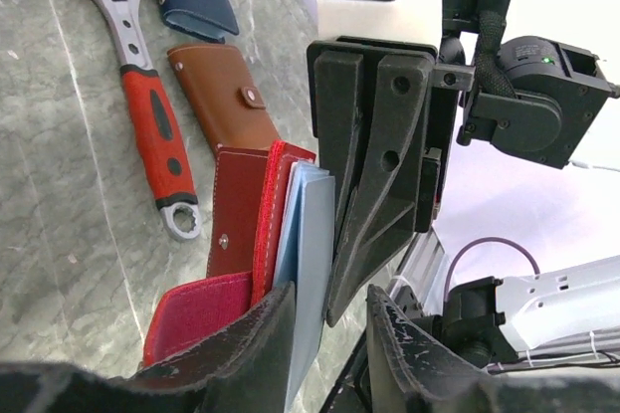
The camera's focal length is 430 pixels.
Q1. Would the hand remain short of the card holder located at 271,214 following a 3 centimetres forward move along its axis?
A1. nope

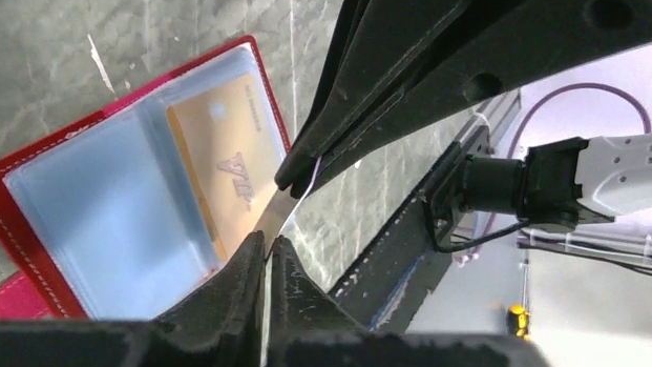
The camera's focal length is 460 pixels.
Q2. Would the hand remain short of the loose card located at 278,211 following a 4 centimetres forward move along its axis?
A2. nope

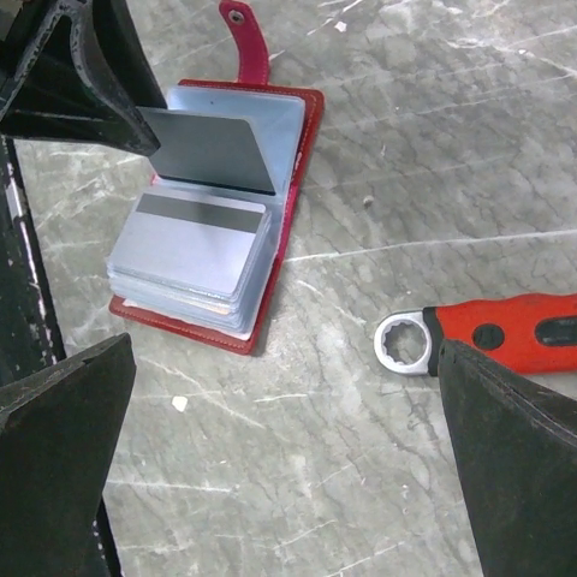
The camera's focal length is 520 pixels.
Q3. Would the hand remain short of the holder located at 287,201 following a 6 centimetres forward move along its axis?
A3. yep

